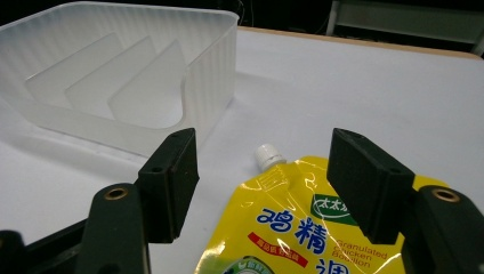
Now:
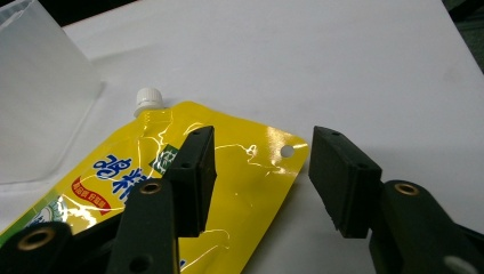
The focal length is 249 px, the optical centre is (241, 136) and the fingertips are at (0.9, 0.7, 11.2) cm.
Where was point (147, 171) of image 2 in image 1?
[315, 220]
